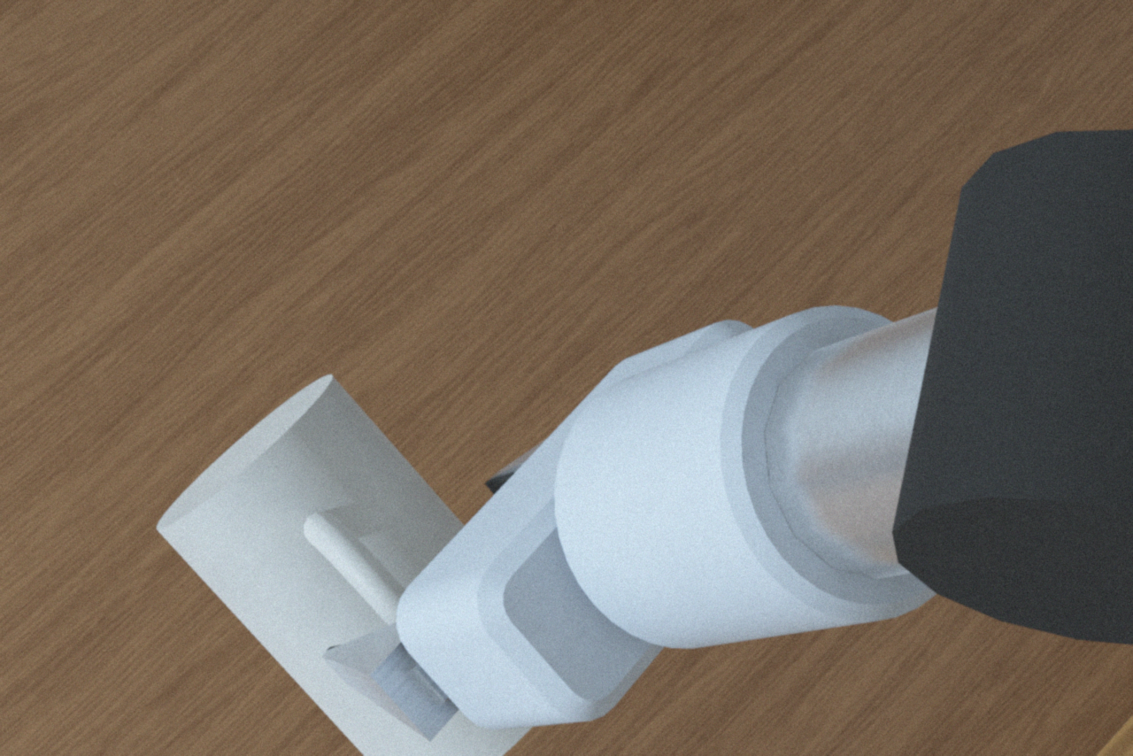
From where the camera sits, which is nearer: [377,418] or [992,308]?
[992,308]

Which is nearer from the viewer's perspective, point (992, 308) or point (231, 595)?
point (992, 308)

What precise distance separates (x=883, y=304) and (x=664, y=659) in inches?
13.73

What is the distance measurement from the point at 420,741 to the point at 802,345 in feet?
0.796

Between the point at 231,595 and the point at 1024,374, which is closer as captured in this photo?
the point at 1024,374

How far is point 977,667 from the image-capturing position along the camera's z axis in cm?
155.4

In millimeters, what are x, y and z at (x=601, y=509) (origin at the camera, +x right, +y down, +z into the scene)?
(7, 28, 442)

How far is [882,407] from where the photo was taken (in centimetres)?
37.1

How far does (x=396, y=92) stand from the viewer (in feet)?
5.782

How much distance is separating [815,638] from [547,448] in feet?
3.557

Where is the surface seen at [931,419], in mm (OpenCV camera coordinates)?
(61, 7, 342)

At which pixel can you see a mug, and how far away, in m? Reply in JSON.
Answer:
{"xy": [313, 534], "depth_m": 0.574}

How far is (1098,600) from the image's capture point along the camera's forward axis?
348mm

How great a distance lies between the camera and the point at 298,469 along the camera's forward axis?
0.591 m

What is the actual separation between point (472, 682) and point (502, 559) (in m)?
0.038

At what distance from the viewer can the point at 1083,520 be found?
319 mm

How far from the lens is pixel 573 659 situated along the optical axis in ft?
1.504

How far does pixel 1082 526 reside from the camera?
322 millimetres
